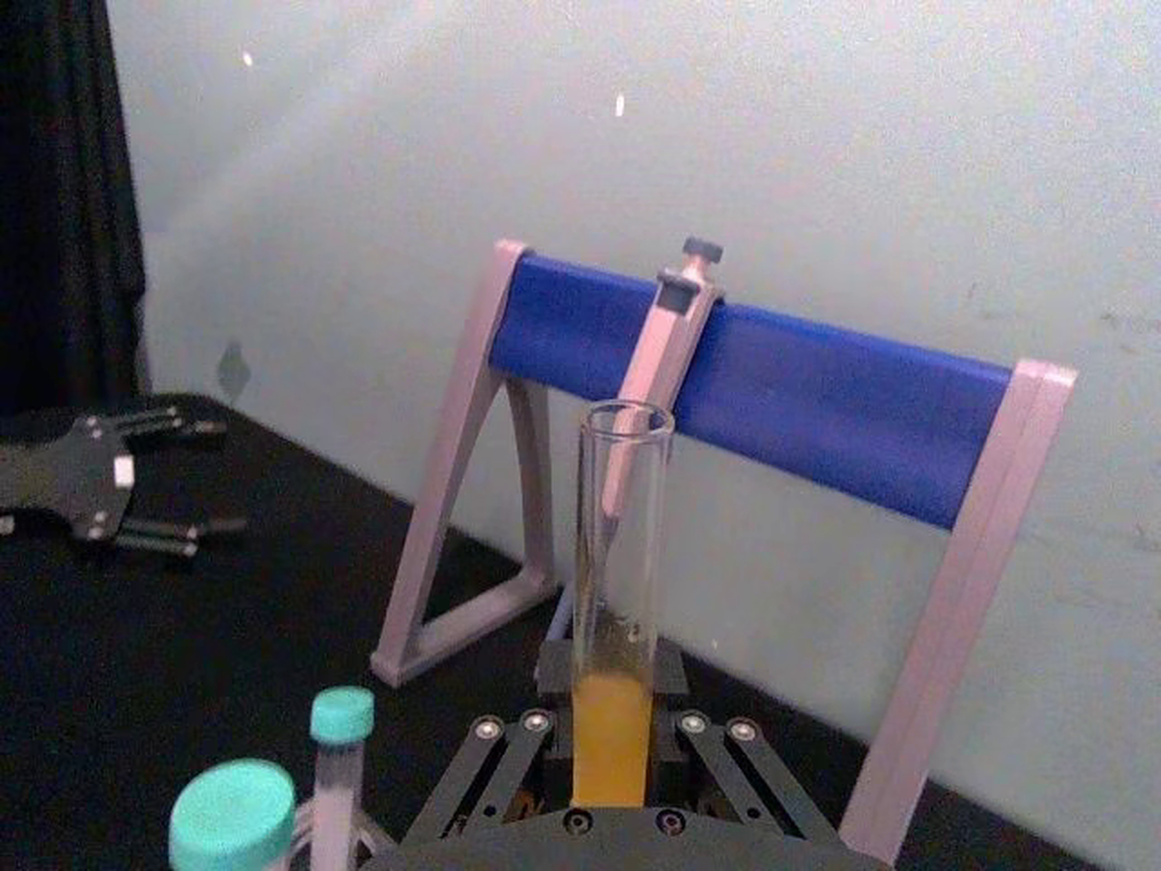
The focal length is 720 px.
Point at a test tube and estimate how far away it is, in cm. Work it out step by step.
Pixel: (231, 821)
Opposite edges: (171, 814), (292, 814)
Apparent size = 292 - 171 = 121 px
Physical size ≈ 3.3 cm
Distance from the camera = focal length * physical size / apparent size = 720 * 3.3 / 121 = 19.6 cm
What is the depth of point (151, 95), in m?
0.79
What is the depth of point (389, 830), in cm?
34.6
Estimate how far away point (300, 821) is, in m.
0.26
